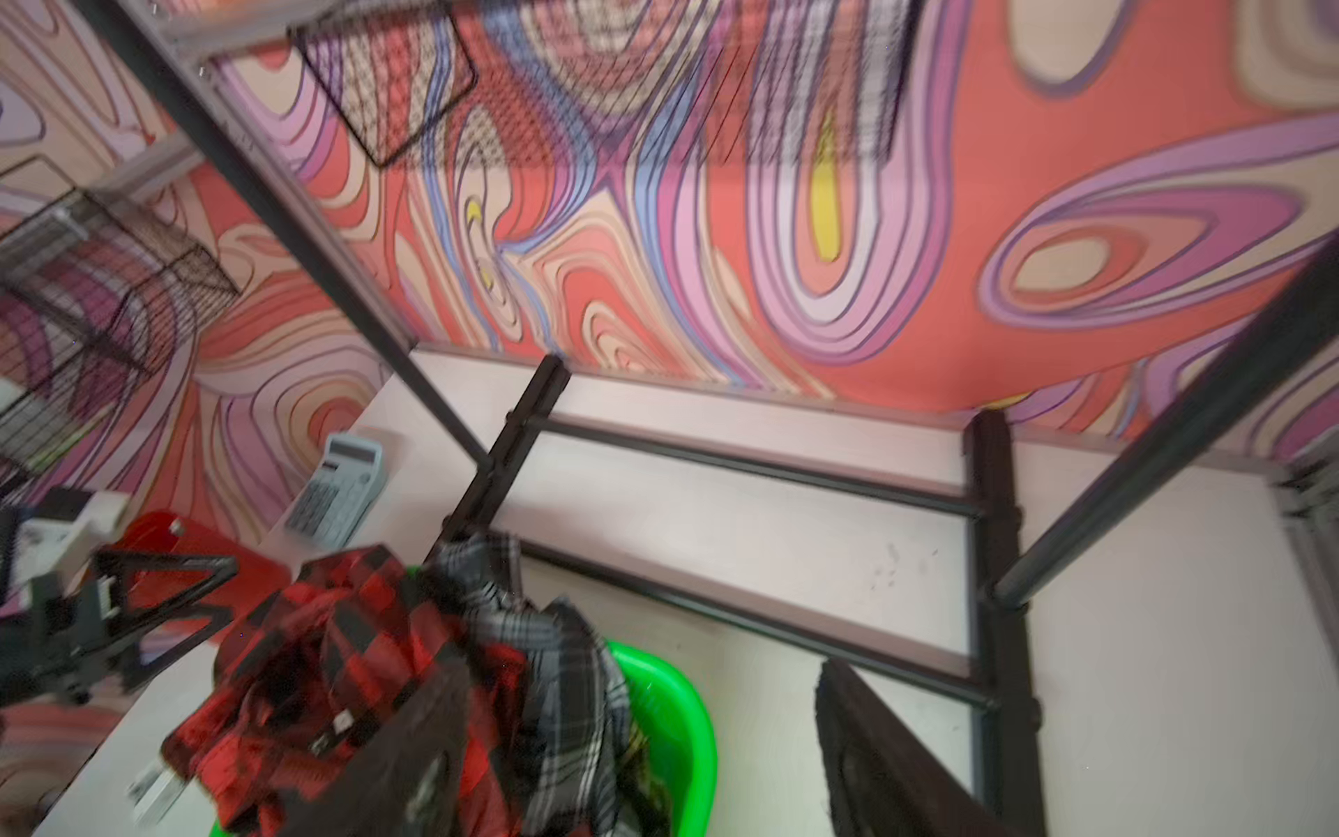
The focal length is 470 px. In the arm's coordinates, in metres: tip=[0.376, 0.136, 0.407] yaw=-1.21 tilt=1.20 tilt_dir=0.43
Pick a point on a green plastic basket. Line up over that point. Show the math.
Green plastic basket: pixel (671, 716)
Going straight down, the gripper lands at: (740, 823)
Error right in the image ≈ -0.045 m
Error up in the image ≈ 0.057 m
Image right, in the arm's axes = (cos(yaw), sin(yaw)) = (cos(-1.21), sin(-1.21)) = (0.353, -0.936)
Image up, in the arm's axes = (-sin(yaw), cos(yaw)) = (0.936, 0.353)
Move = error right · image right + error up · image up = -0.045 · (0.353, -0.936) + 0.057 · (0.936, 0.353) = (0.037, 0.062) m
Goal = tip + move = (0.376, 0.136) + (0.037, 0.062) = (0.413, 0.198) m
Length of the move = √(0.037² + 0.062²) = 0.072 m
Lined up before moving (within 0.02 m)? 0.072 ≥ 0.02, so no
